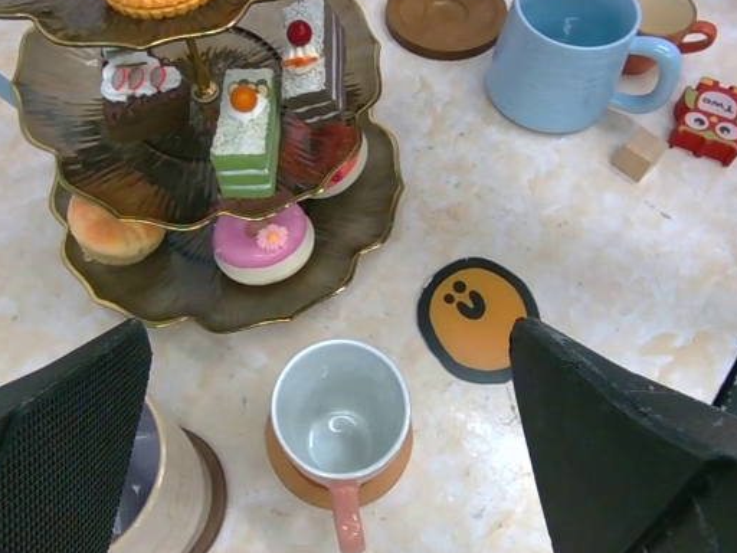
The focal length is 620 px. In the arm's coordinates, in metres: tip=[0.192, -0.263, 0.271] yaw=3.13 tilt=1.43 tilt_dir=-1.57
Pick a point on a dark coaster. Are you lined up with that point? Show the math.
Dark coaster: pixel (474, 303)
Going straight down, the gripper lands at: (345, 488)
Gap right in the picture ≈ 0.088 m
Gap up in the picture ≈ 0.139 m
Picture right, in the arm's axes = (cos(yaw), sin(yaw)) = (cos(3.13), sin(3.13)) = (-1.000, 0.012)
Picture up, in the arm's axes = (-sin(yaw), cos(yaw)) = (-0.012, -1.000)
Move = gap right · picture right + gap up · picture up = 0.088 · (-1.000, 0.012) + 0.139 · (-0.012, -1.000) = (-0.090, -0.138) m
Goal = tip + move = (0.192, -0.263) + (-0.090, -0.138) = (0.102, -0.401) m
Distance to move = √((-0.090)² + (-0.138)²) = 0.165 m
Lined up (within 0.02 m)? 0.165 ≥ 0.02, so no
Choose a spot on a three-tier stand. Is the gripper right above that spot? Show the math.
Three-tier stand: pixel (134, 166)
Going straight down, the gripper lands at: (345, 488)
Gap right in the picture ≈ -0.113 m
Gap up in the picture ≈ 0.159 m
Picture right, in the arm's axes = (cos(yaw), sin(yaw)) = (cos(3.13), sin(3.13)) = (-1.000, 0.012)
Picture up, in the arm's axes = (-sin(yaw), cos(yaw)) = (-0.012, -1.000)
Move = gap right · picture right + gap up · picture up = -0.113 · (-1.000, 0.012) + 0.159 · (-0.012, -1.000) = (0.111, -0.160) m
Goal = tip + move = (0.192, -0.263) + (0.111, -0.160) = (0.303, -0.423) m
Distance to move = √(0.111² + (-0.160)²) = 0.195 m
Lined up (within 0.02 m)? 0.195 ≥ 0.02, so no
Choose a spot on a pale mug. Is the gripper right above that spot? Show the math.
Pale mug: pixel (338, 408)
Going straight down, the gripper lands at: (345, 488)
Gap right in the picture ≈ -0.005 m
Gap up in the picture ≈ 0.060 m
Picture right, in the arm's axes = (cos(yaw), sin(yaw)) = (cos(3.13), sin(3.13)) = (-1.000, 0.012)
Picture up, in the arm's axes = (-sin(yaw), cos(yaw)) = (-0.012, -1.000)
Move = gap right · picture right + gap up · picture up = -0.005 · (-1.000, 0.012) + 0.060 · (-0.012, -1.000) = (0.004, -0.060) m
Goal = tip + move = (0.192, -0.263) + (0.004, -0.060) = (0.196, -0.323) m
Distance to move = √(0.004² + (-0.060)²) = 0.060 m
Lined up (within 0.02 m)? 0.060 ≥ 0.02, so no
